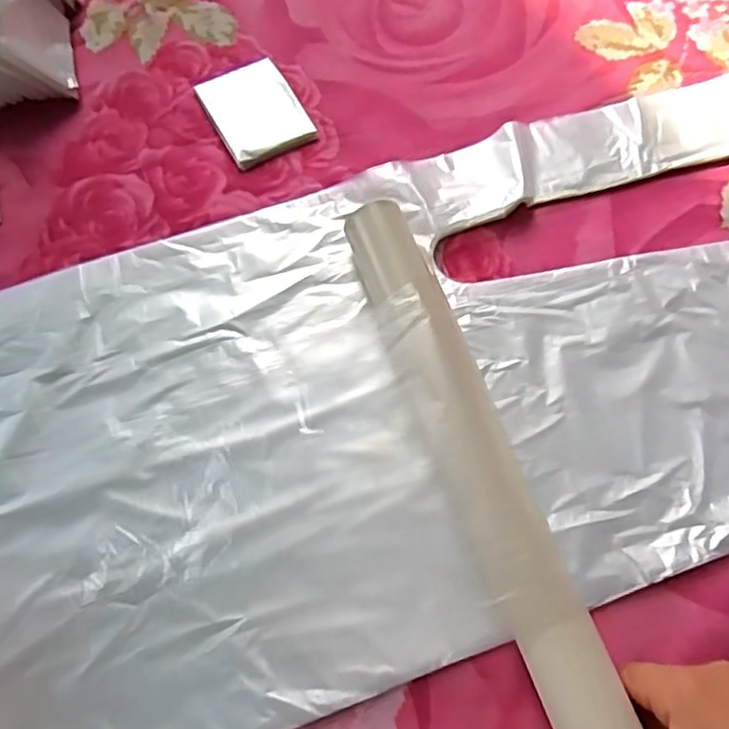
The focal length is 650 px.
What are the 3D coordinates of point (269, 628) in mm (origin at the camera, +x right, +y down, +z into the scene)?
(-51, 141, 345)

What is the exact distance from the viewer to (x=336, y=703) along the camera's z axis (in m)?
0.34

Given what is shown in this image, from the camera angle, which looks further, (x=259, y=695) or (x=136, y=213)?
(x=136, y=213)

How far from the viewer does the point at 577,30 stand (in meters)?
0.50

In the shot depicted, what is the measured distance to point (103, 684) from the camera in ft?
1.13

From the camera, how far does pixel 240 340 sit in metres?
0.41

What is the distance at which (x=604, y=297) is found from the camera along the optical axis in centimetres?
41.4

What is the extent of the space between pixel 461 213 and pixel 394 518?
204 mm

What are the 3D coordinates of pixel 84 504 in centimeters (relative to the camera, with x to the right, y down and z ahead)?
(-16.3, 8.2, 37.6)

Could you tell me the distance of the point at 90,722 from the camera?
0.34 m

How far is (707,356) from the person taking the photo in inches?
15.77

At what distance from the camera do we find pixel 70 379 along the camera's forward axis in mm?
402

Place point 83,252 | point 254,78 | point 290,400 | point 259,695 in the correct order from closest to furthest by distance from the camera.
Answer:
point 259,695 < point 290,400 < point 83,252 < point 254,78

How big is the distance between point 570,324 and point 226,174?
258 mm

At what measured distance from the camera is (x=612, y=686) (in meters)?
0.31

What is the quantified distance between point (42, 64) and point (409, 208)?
0.937 feet

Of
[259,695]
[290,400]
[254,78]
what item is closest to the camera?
[259,695]

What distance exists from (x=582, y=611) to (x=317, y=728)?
0.491 ft

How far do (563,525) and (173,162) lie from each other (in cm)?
35.8

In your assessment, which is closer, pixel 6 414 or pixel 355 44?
pixel 6 414

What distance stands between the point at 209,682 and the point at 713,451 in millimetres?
313

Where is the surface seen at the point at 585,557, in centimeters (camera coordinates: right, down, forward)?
(12.3, 10.7, 35.8)

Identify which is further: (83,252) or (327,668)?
(83,252)
